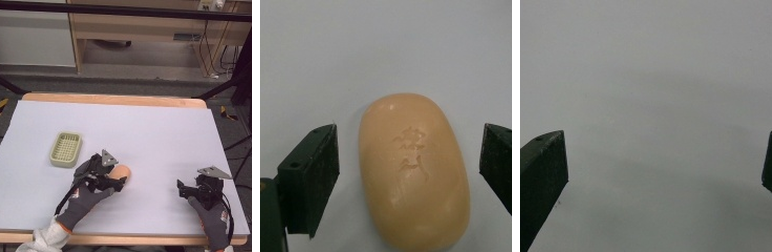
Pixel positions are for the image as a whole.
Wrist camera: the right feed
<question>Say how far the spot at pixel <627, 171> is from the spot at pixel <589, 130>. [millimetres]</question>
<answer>36 mm</answer>
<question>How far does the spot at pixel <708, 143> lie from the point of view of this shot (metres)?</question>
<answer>0.133 m</answer>
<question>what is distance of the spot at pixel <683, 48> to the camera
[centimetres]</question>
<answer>17.5 cm</answer>
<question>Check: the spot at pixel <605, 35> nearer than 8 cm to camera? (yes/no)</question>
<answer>No</answer>
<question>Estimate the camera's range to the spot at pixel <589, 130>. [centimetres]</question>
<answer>13.9 cm</answer>
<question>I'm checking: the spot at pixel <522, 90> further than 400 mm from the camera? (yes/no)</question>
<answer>No</answer>
